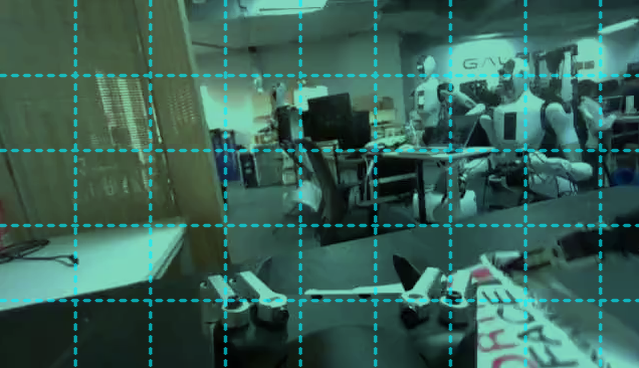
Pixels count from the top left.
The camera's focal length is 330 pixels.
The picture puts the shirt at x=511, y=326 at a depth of 0.34 metres.
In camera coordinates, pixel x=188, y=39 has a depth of 0.98 metres.
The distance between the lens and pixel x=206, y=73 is 6.18 metres.
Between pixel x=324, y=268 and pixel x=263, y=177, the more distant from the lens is pixel x=263, y=177.
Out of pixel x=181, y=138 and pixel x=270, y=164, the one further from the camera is pixel x=270, y=164.
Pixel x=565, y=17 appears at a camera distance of 5.29 metres.
